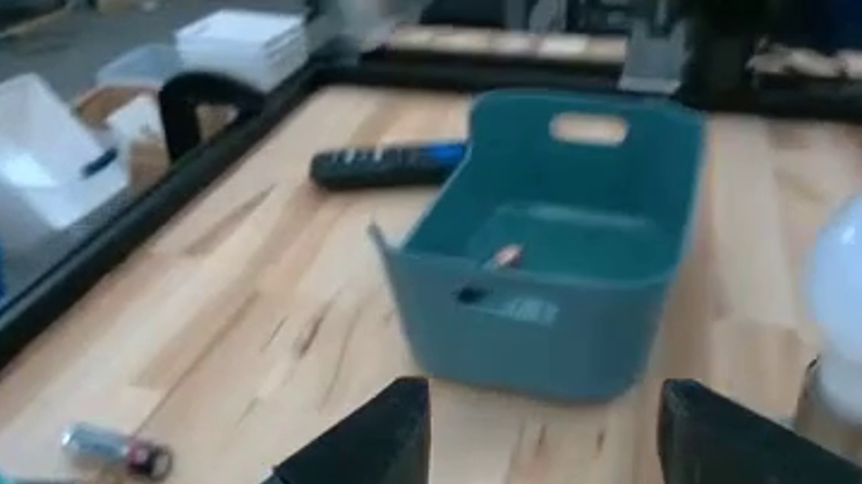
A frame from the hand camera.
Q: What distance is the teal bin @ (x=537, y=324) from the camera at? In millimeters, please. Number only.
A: 338
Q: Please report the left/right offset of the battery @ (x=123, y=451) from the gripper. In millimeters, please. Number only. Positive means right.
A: -166
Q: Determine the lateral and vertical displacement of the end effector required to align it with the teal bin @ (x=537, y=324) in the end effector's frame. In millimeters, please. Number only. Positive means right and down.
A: (14, 78)
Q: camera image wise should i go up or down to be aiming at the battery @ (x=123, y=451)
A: down
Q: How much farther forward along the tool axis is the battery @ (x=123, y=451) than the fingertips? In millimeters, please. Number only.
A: 194
